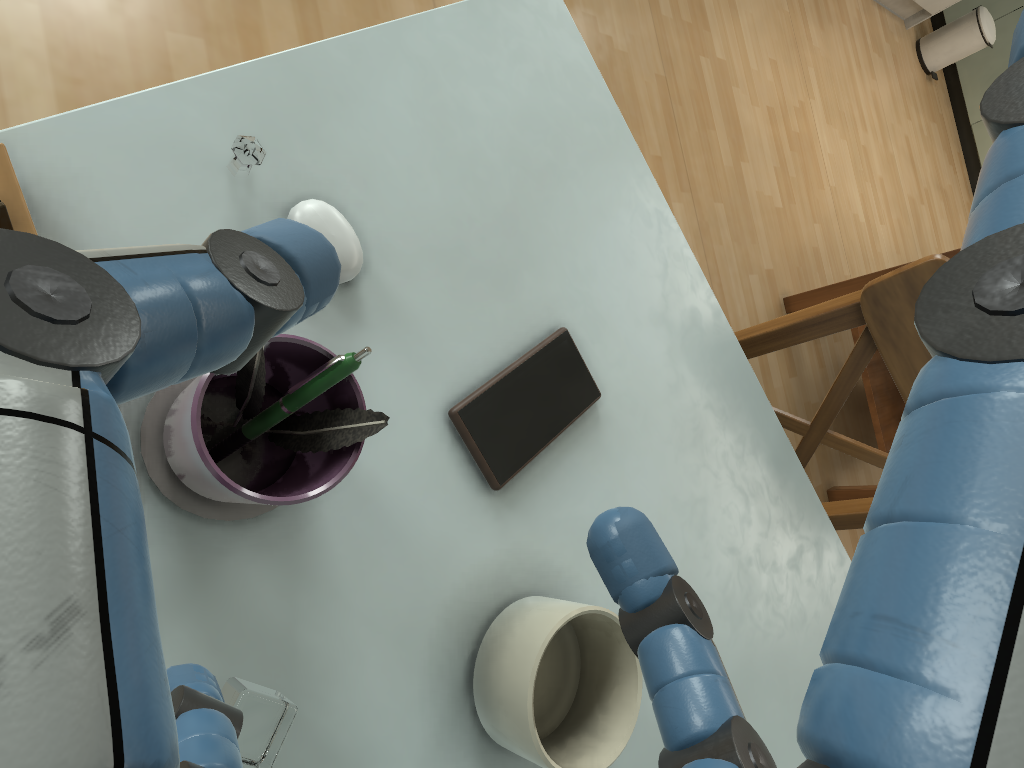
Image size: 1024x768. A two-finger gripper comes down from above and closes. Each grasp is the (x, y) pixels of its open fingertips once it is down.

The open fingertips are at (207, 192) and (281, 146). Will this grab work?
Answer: Yes

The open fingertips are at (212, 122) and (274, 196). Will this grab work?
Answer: Yes

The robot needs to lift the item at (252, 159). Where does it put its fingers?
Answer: [[210, 143], [270, 181]]

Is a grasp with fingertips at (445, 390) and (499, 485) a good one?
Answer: No

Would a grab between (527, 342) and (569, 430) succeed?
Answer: Yes

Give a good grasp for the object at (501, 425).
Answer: [[502, 359], [551, 447]]

